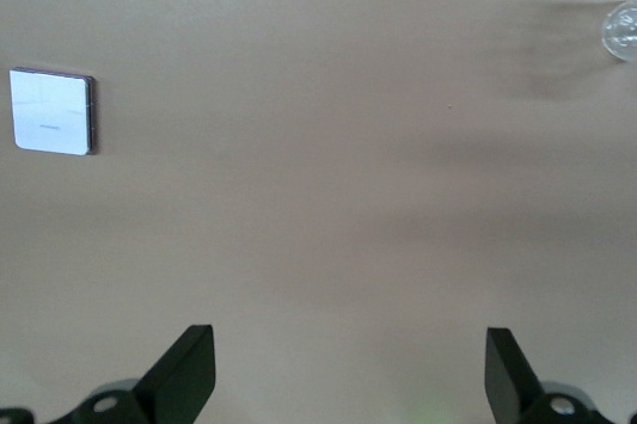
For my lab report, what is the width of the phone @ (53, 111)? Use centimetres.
8.0

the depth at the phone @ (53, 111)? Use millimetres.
485

